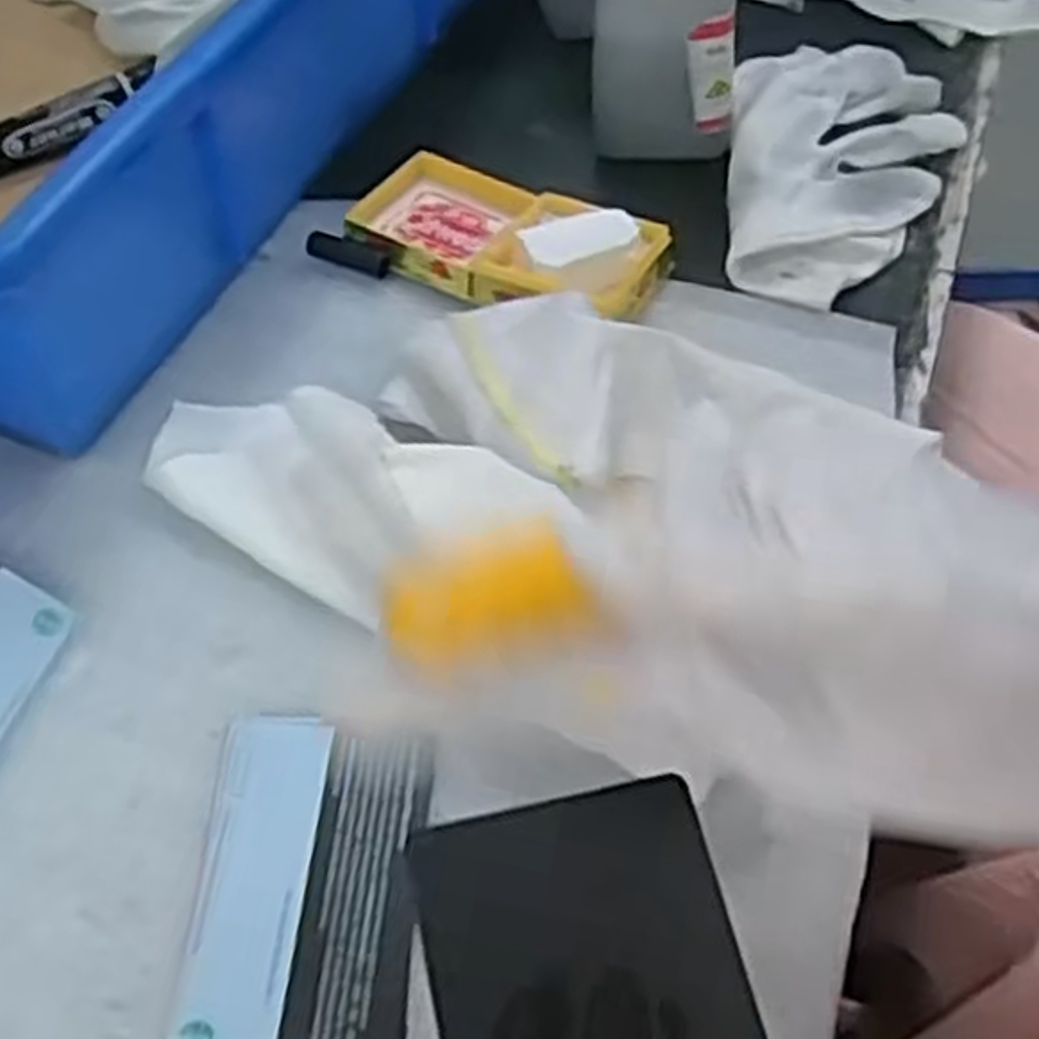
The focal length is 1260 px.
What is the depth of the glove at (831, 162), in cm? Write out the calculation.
Edge pixels: (821, 50), (821, 310)
Physical size ≈ 10.0 cm
Apparent size = 310 - 50 = 260 px
Depth = focal length · physical size / apparent size = 1260 · 10.0 / 260 = 48.5 cm
